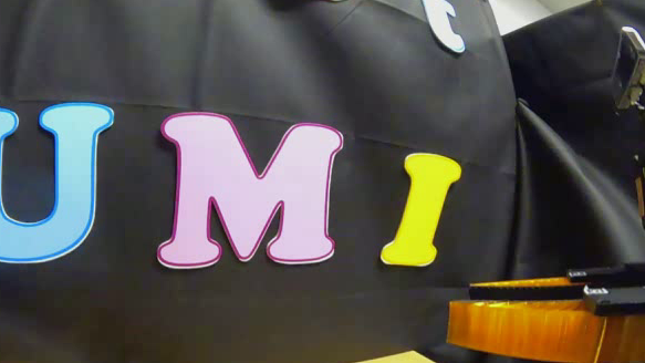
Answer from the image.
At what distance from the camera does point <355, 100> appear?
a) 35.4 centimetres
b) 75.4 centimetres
b
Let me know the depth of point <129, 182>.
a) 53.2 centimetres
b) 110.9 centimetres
a
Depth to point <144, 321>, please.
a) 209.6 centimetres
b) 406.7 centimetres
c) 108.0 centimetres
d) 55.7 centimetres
d
